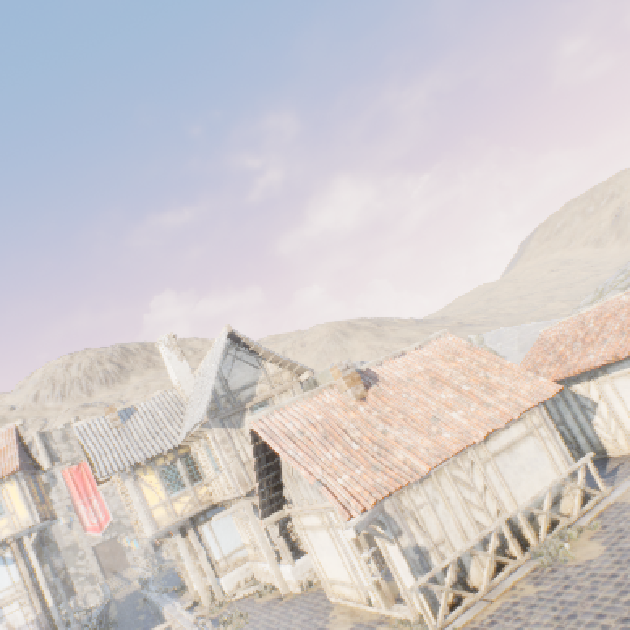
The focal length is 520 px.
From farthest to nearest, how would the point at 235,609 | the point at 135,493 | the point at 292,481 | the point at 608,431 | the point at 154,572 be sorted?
the point at 154,572
the point at 135,493
the point at 235,609
the point at 608,431
the point at 292,481

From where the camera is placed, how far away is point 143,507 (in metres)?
21.0

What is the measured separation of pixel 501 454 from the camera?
13.2m

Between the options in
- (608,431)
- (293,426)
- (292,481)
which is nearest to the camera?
(293,426)

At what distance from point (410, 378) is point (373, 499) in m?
5.03

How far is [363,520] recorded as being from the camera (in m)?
10.5

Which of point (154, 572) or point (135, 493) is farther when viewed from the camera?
point (154, 572)

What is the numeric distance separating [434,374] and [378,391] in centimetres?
186

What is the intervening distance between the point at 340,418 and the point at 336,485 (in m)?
2.48

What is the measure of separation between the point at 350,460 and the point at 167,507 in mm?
12398

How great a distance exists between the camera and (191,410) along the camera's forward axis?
22.1 metres

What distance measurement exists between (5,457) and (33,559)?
5673mm

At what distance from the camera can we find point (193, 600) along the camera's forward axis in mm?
23093

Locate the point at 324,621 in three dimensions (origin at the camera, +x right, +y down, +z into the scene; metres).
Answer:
(0.25, 8.81, 14.08)

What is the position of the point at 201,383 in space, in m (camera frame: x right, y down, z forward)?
(-4.91, 3.05, 21.78)

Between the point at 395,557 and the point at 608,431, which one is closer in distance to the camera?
the point at 395,557

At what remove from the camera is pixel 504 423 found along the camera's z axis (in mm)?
13503

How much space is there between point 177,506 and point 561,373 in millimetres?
15887

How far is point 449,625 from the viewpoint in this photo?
415 inches

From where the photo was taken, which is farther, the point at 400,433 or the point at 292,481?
the point at 292,481

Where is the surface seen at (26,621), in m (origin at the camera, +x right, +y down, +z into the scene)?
(-14.90, 15.88, 24.61)

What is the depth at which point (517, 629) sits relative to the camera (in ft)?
31.0

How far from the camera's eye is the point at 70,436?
6416 cm
